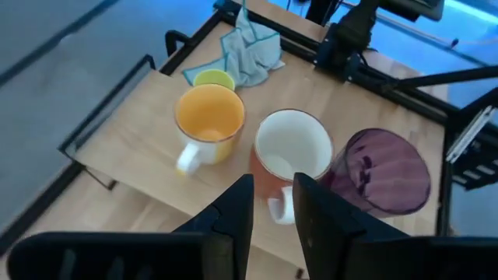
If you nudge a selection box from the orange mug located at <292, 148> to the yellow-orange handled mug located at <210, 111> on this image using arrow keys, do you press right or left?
left
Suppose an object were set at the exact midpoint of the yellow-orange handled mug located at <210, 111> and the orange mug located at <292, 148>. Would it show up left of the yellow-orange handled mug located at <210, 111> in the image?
no
